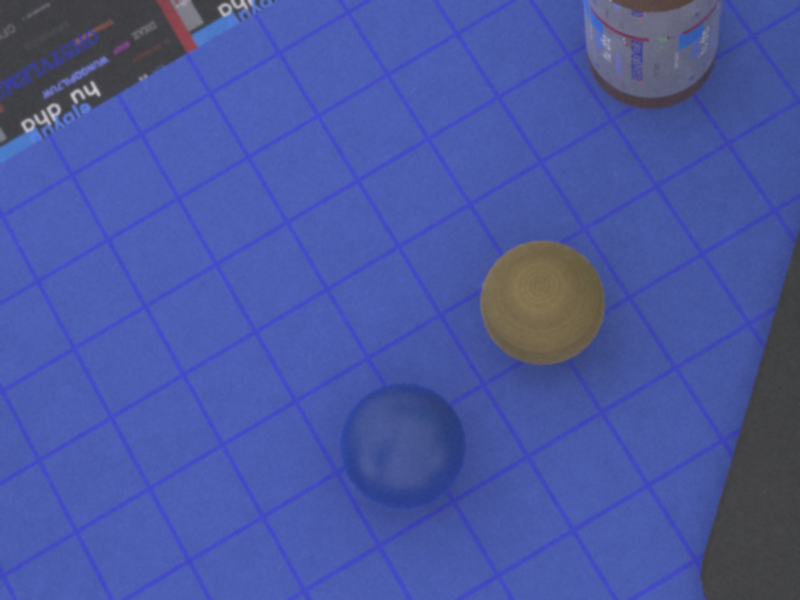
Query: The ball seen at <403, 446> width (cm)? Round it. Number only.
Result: 6
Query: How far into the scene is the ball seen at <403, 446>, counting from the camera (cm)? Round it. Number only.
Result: 81
